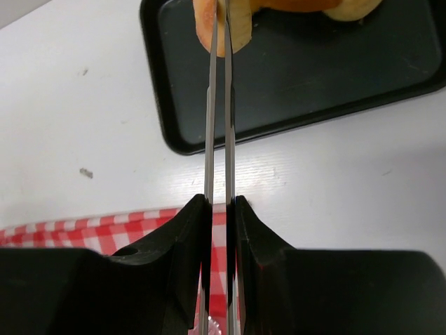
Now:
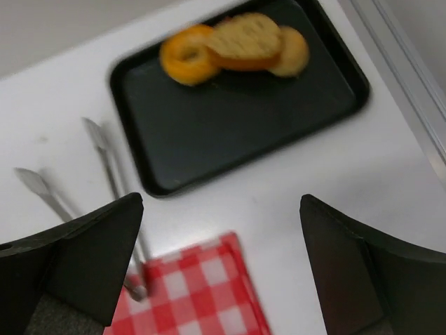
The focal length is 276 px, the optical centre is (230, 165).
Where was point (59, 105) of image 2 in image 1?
[98, 36]
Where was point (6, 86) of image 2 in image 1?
[55, 10]
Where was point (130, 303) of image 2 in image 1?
hidden
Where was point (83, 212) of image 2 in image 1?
[115, 151]
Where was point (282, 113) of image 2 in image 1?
[331, 73]
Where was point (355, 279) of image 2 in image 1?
on the gripper
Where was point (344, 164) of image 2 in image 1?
[395, 153]
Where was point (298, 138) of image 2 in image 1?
[342, 110]
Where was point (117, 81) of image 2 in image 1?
[151, 12]
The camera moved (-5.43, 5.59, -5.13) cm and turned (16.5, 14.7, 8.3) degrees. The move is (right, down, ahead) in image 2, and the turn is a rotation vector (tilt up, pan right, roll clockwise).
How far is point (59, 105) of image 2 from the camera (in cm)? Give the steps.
In image 1: (98, 36)
Lens distortion: small
Corrected for the turn = (98, 36) rotated by (-16.5, -14.7, -8.3) degrees = (-1, 136)
Disparity in x = -1 − 59 = -60 px
Pixels from centre = -1 − 230 = -231 px
Depth = (focal length × move right − pixels from centre × move ahead) / disparity = (276 × (-5.43) − (-231) × (-5.13)) / (-60) = (-1498.68 − 1185.03) / (-60) = -2683.71 / (-60) = 44.7 cm
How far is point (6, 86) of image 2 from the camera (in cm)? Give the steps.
In image 1: (55, 10)
Lens distortion: small
Corrected for the turn = (55, 10) rotated by (-16.5, -14.7, -8.3) degrees = (-56, 113)
Disparity in x = -56 − 6 = -62 px
Pixels from centre = -56 − 230 = -286 px
Depth = (focal length × move right − pixels from centre × move ahead) / disparity = (276 × (-5.43) − (-286) × (-5.13)) / (-62) = (-1498.68 − 1467.18) / (-62) = -2965.86 / (-62) = 47.8 cm
